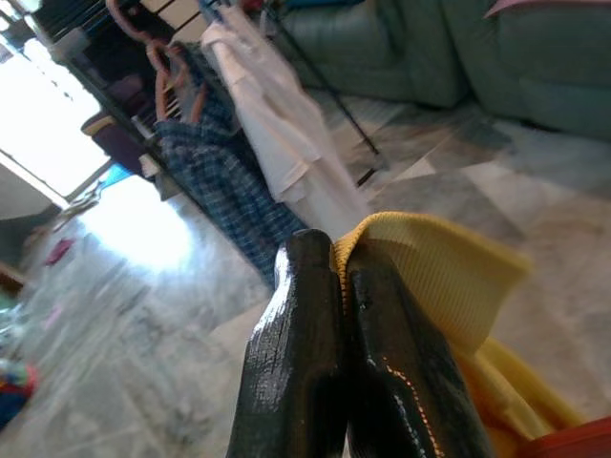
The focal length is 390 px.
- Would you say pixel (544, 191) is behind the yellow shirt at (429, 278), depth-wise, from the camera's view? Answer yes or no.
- Yes.
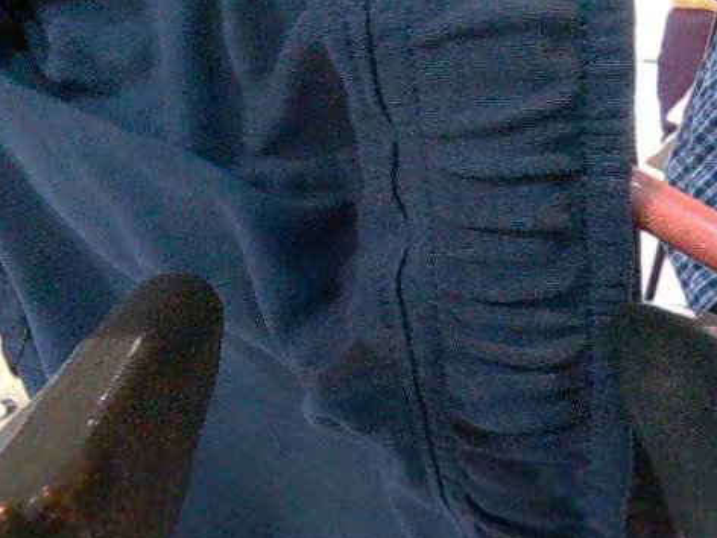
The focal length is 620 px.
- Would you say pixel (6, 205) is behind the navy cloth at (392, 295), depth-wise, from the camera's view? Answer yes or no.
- Yes.
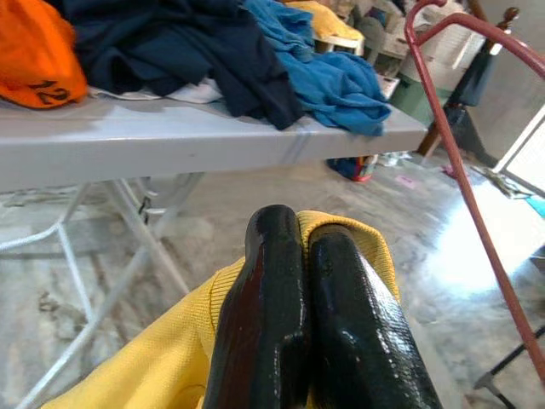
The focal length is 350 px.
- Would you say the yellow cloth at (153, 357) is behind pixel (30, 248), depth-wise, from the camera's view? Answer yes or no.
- No.
